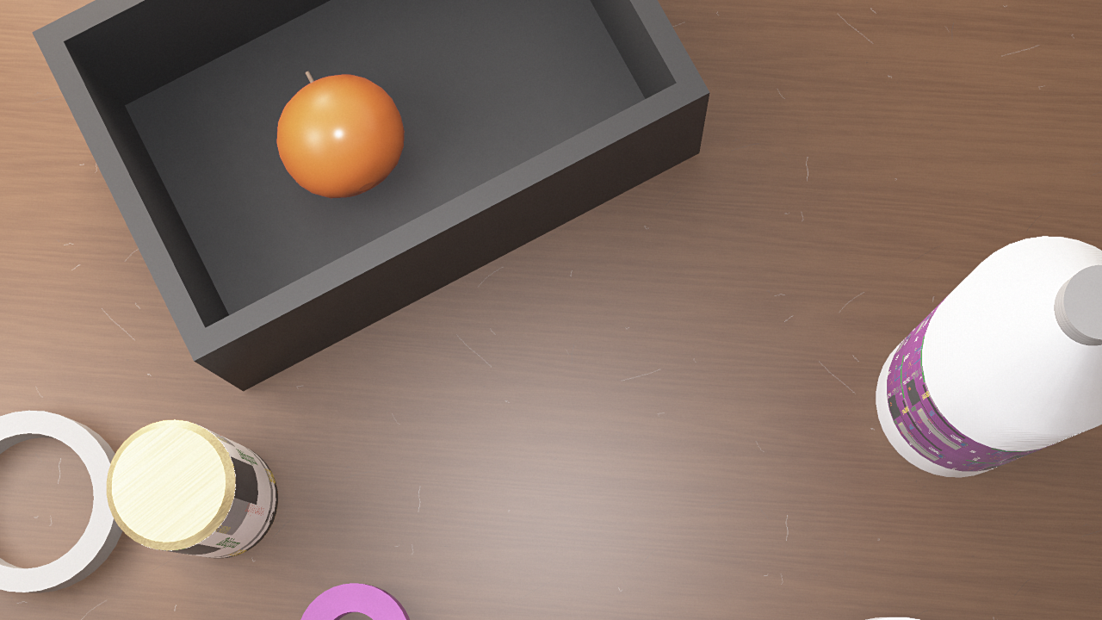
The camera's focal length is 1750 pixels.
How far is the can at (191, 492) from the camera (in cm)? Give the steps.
Physical size ≈ 6.3 cm
Endpoints: (182, 552), (202, 427)
Size in pixels = √((202 - 182)² + (552 - 427)²) = 127 px
Distance = focal length × physical size / size in pixels = 1750 × 6.3 / 127 = 86.8 cm
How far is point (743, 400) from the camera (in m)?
1.001
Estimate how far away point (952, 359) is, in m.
0.775
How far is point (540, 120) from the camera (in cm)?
103.1
